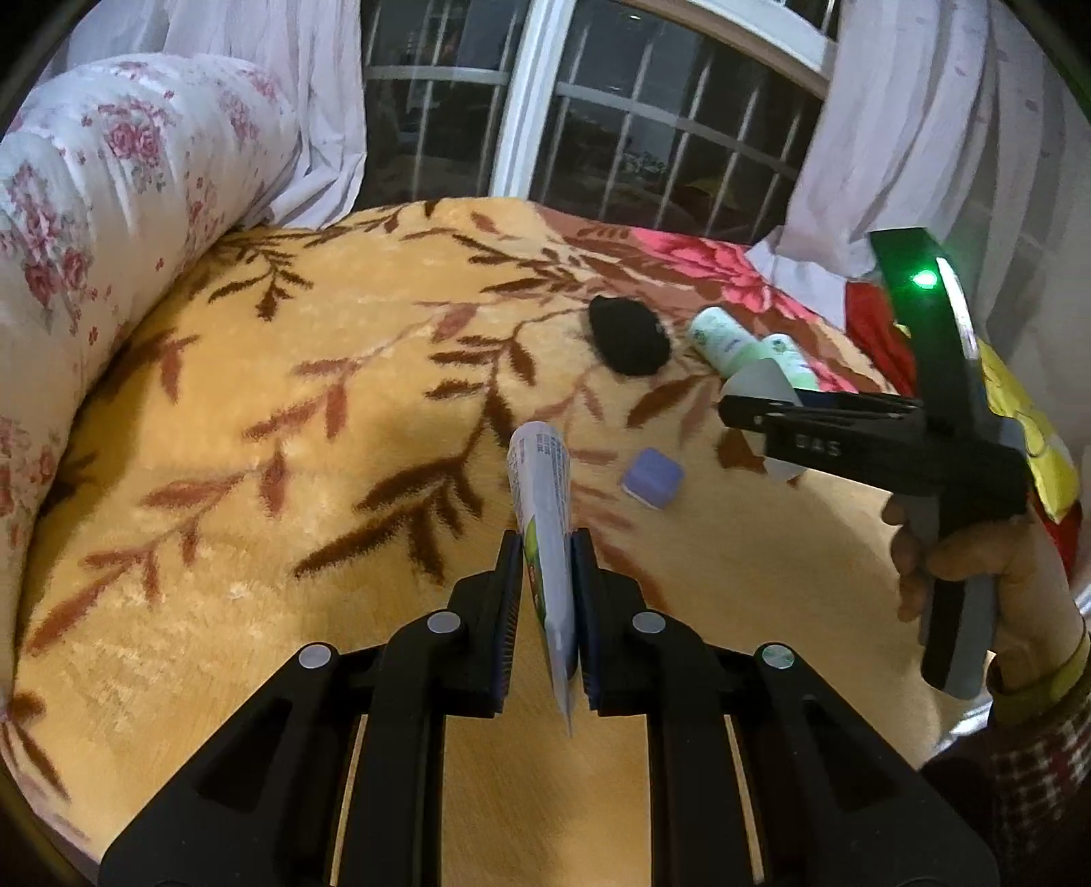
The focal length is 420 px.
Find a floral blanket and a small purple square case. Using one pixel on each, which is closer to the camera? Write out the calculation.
Floral blanket: pixel (281, 469), depth ≈ 18.7 cm
Small purple square case: pixel (653, 478), depth ≈ 23.3 cm
Compare the depths: 18.7 < 23.3
Closer: floral blanket
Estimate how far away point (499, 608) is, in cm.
8.2
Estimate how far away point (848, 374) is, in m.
0.452
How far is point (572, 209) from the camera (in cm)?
65.0
